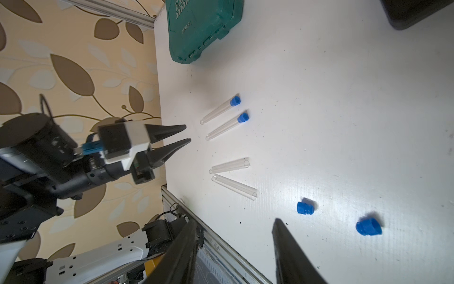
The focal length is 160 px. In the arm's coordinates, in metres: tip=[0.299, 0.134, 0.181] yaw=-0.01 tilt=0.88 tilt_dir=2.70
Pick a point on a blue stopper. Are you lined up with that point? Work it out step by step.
Blue stopper: pixel (368, 227)
Where the gripper would land if it went straight down: (330, 168)
Offset right in the image: about 0.045 m
Offset up in the image: about -0.053 m
Image right, in the arm's axes = (cos(yaw), sin(yaw)) = (cos(-0.01), sin(-0.01)) = (1.000, -0.010)
Image up, in the arm's axes = (-sin(yaw), cos(yaw)) = (0.010, 1.000)
Move = offset right * image right + offset up * image up = 0.045 * (1.000, -0.010) + (-0.053) * (0.010, 1.000) = (0.044, -0.053) m
Goal = tip + move = (0.299, 0.134) + (0.044, -0.053) = (0.343, 0.081) m
Distance to move = sqrt(0.044^2 + (-0.053)^2) = 0.069 m
Lined up (within 0.02 m)? 0.069 >= 0.02, so no
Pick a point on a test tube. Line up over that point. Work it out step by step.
Test tube: pixel (234, 102)
Where the gripper would land if it went straight down: (330, 168)
Offset right in the image: about -0.175 m
Offset up in the image: about 0.090 m
Image right, in the arm's axes = (cos(yaw), sin(yaw)) = (cos(-0.01), sin(-0.01)) = (1.000, -0.010)
Image up, in the arm's axes = (-sin(yaw), cos(yaw)) = (0.010, 1.000)
Move = offset right * image right + offset up * image up = -0.175 * (1.000, -0.010) + 0.090 * (0.010, 1.000) = (-0.174, 0.092) m
Goal = tip + move = (0.299, 0.134) + (-0.174, 0.092) = (0.125, 0.226) m
Distance to move = sqrt((-0.174)^2 + 0.092^2) = 0.197 m
Already lined up (within 0.02 m)? 0.197 >= 0.02, so no
